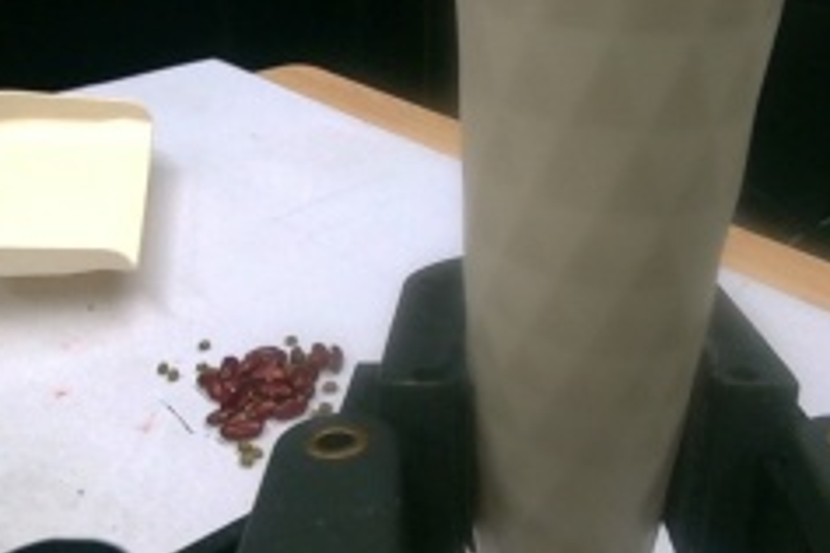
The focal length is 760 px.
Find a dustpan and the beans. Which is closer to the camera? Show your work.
Dustpan: at (22, 180), depth ≈ 42.5 cm
Beans: at (264, 376), depth ≈ 33.6 cm
Depths: 33.6 < 42.5
Closer to the camera: beans
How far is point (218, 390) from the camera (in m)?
0.327
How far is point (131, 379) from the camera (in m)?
0.328
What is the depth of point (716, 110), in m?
0.060
